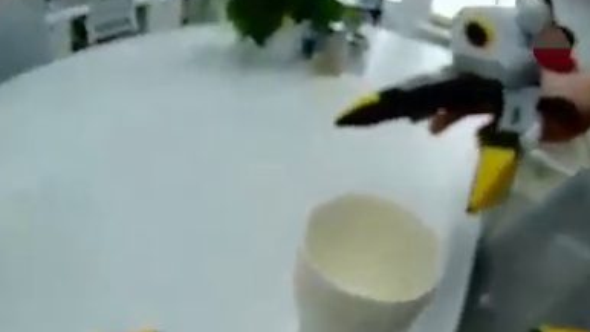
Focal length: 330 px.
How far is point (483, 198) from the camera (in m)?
0.18
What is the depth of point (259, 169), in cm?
39.3
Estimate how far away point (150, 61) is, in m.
0.68
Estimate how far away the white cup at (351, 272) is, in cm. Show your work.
Physical size ≈ 6.7 cm
Opposite edges: (306, 232), (409, 323)
Size in pixels = sqrt((409 - 306)^2 + (323 - 232)^2) = 137 px
Distance from the camera = focal length * physical size / size in pixels = 330 * 6.7 / 137 = 16.1 cm
